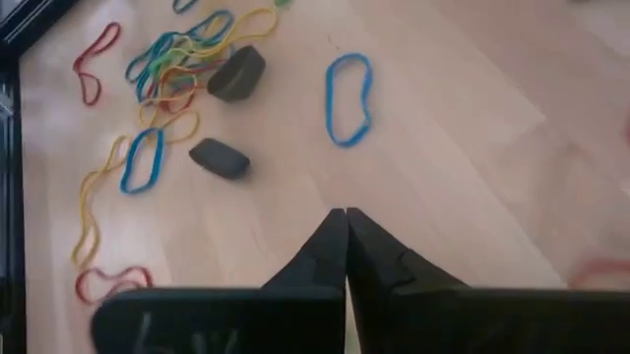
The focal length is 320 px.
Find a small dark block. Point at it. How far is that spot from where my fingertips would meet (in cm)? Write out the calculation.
Where the fingertips would meet: pixel (345, 230), depth ~ 10.9 cm
Small dark block: pixel (215, 156), depth ~ 24.7 cm
Ahead = object depth - fingertip depth = 24.7 - 10.9 = 13.8 cm
Right of the fingertips ~ -8.7 cm
Down from the fingertips ~ -3.3 cm
Total distance = sqrt(ahead**2 + right**2 + down**2) = sqrt(13.8**2 + (-8.7)**2 + (-3.3)**2) = 16.6 cm
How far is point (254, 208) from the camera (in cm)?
24.2
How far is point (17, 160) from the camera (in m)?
0.404
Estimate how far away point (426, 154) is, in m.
0.201
